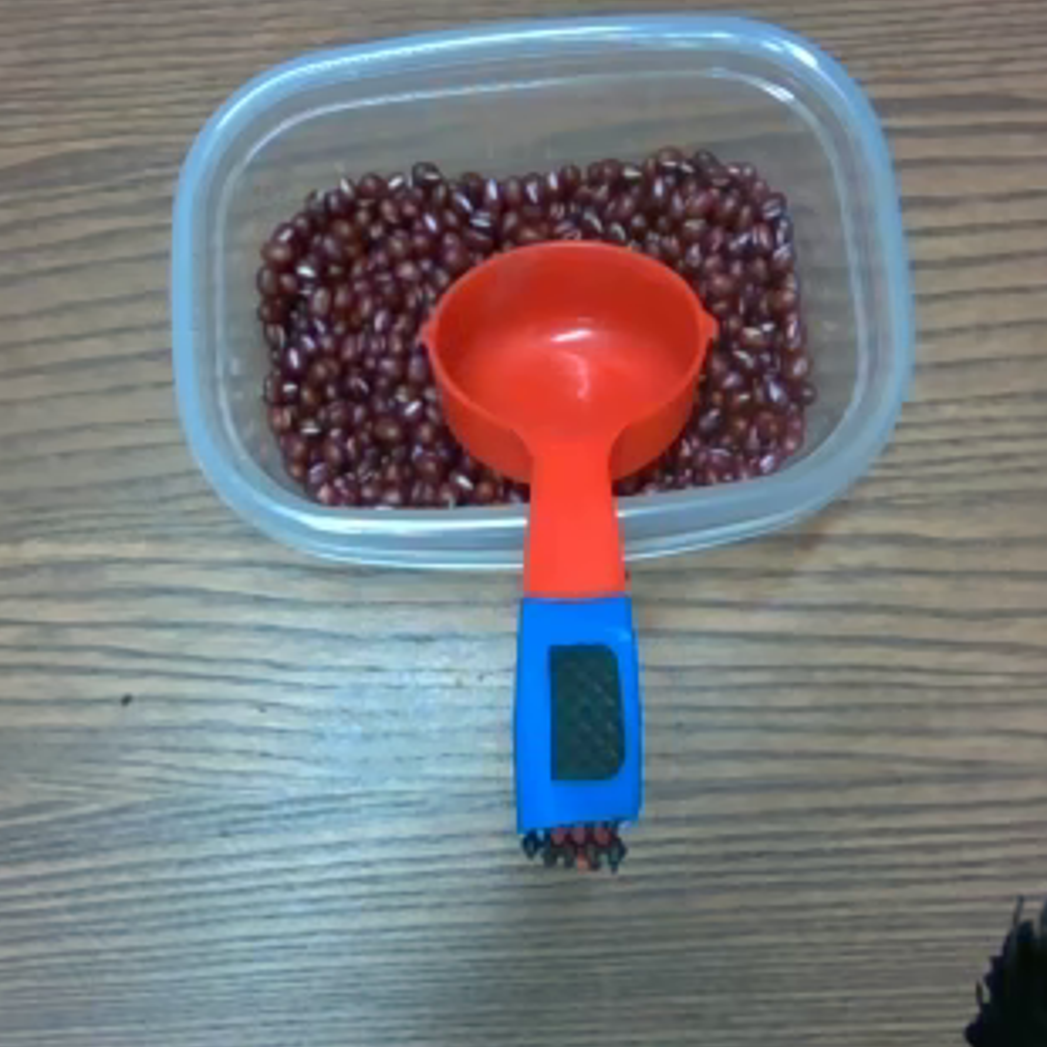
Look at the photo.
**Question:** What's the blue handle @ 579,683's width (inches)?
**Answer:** 0.9 in

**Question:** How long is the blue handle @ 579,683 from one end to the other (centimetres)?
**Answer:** 4.3 cm

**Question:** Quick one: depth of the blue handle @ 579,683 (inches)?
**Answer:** 8.0 in

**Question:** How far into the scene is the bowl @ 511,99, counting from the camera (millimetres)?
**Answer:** 256 mm

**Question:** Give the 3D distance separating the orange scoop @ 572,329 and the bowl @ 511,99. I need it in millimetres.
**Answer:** 57 mm

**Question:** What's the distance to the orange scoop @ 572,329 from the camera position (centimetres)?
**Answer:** 28.3 cm

